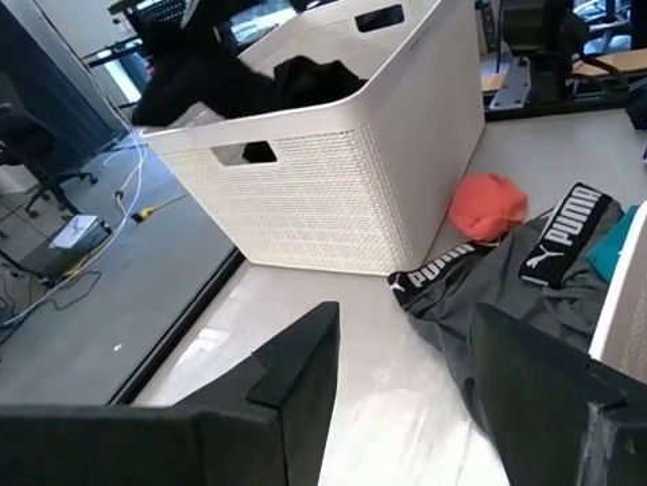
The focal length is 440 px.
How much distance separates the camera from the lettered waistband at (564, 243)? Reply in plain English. In camera coordinates, the lettered waistband at (564, 243) has a depth of 1.3 ft.
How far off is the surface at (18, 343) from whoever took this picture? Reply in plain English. Seen from the camera, the surface at (18, 343) lies at a depth of 8.3 ft.
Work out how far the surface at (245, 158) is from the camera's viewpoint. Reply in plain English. In this image, the depth of the surface at (245, 158) is roughly 1.5 ft.
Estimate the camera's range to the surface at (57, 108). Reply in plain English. The surface at (57, 108) appears at a camera distance of 14.0 ft.
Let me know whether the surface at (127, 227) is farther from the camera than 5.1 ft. yes
